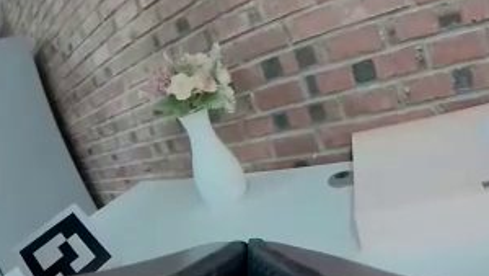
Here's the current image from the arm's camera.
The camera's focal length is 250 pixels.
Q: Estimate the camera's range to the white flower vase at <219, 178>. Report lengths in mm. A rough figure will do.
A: The white flower vase at <219, 178> appears at a camera distance of 489 mm.
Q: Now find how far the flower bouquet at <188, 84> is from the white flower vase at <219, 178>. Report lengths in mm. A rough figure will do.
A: The Euclidean distance from the white flower vase at <219, 178> to the flower bouquet at <188, 84> measures 204 mm.
